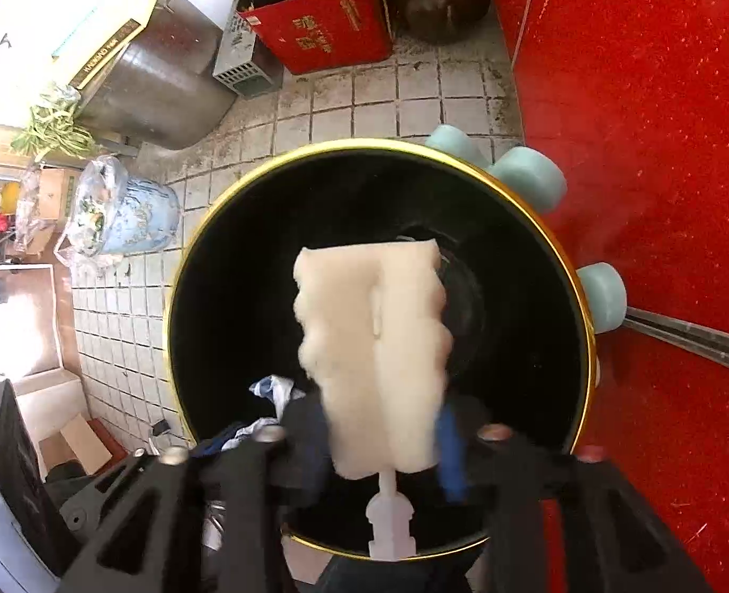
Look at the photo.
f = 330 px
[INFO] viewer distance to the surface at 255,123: 73 cm
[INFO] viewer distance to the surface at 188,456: 7 cm
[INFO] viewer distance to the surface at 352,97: 66 cm
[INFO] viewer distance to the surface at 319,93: 68 cm
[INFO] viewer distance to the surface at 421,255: 10 cm
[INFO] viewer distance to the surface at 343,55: 61 cm
